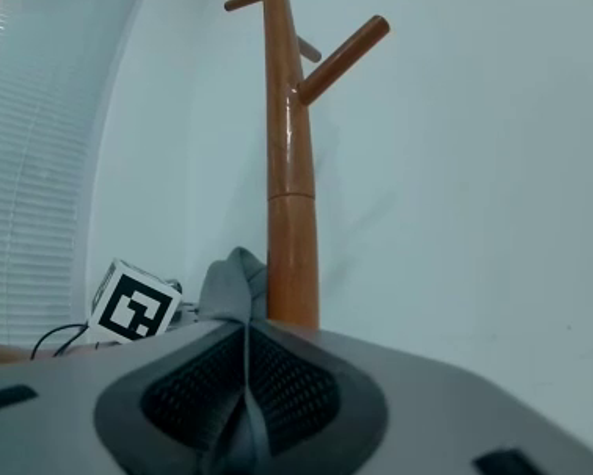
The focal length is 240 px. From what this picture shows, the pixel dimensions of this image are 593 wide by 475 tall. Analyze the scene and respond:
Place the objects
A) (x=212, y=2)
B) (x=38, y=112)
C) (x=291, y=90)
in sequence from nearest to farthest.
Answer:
(x=291, y=90), (x=38, y=112), (x=212, y=2)

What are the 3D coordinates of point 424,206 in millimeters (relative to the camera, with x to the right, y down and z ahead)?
(182, -40, 327)

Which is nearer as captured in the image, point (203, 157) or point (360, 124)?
point (360, 124)

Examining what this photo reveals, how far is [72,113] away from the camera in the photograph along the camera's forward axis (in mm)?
397

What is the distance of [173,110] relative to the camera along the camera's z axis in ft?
2.085

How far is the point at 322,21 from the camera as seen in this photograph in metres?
0.438

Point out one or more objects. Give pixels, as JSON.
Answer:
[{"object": "pole", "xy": [287, 165]}, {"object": "cloth", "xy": [242, 408]}]

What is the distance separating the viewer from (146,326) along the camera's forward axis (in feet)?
0.598

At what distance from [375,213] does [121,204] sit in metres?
0.571

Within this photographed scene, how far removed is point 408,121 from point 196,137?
0.630 metres

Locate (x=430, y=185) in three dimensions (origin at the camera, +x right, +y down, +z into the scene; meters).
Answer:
(0.193, -0.068, 0.322)

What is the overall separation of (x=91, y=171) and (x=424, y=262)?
72.0cm

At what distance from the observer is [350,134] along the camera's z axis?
15.60 inches

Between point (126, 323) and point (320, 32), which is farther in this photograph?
point (320, 32)

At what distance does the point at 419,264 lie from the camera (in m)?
0.328

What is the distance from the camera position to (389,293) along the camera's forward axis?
1.149 feet

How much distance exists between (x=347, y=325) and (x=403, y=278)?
0.384 feet

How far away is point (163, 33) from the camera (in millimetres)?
606
